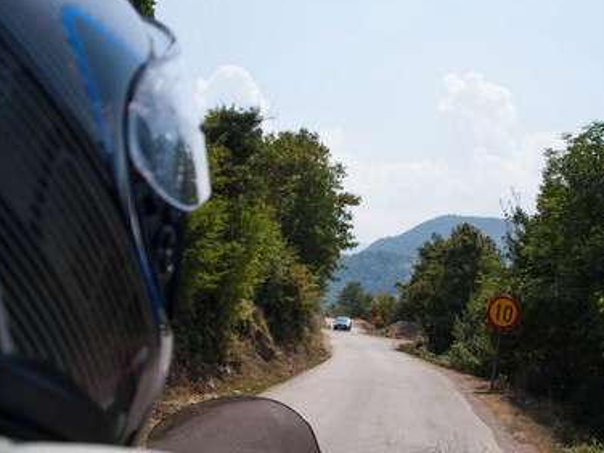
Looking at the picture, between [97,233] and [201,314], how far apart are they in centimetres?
1223

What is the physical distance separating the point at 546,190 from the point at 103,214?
19240 millimetres

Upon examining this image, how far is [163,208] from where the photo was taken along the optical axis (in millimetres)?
949

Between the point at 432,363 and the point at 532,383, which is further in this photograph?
the point at 432,363

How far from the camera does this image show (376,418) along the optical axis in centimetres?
1098

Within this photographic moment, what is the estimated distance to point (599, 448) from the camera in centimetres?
920

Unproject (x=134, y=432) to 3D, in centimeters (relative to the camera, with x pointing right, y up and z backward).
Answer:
(-25, -31, -95)

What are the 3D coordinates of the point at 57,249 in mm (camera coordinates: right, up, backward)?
(-287, -28, -755)

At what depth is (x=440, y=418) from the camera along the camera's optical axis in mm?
11644

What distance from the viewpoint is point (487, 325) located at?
73.4 ft

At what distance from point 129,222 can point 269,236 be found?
15.0 metres

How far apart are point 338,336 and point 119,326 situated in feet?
156

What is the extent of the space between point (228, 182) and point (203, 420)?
1338 cm

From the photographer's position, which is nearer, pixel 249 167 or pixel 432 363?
pixel 249 167

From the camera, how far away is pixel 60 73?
2.63ft

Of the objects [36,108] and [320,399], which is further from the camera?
[320,399]

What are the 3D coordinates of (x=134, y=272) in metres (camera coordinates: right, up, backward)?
(-0.23, -0.06, -0.86)

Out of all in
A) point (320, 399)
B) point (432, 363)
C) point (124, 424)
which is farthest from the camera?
point (432, 363)

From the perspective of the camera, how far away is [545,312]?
17.0 metres

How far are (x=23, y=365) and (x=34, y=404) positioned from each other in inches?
1.7

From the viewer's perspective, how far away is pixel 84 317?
783 mm

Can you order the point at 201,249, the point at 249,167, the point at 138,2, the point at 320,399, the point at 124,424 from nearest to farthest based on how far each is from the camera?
the point at 124,424 → the point at 138,2 → the point at 201,249 → the point at 320,399 → the point at 249,167

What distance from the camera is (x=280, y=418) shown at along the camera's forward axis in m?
1.78
